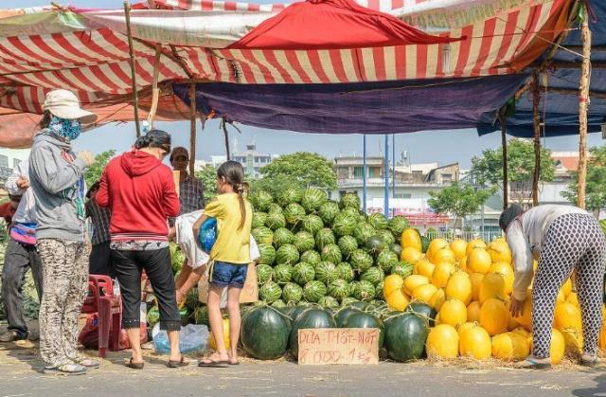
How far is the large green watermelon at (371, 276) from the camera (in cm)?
781.4
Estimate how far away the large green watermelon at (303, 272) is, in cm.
766.8
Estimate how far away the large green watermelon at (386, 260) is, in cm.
796.1
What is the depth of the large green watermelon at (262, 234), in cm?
793.8
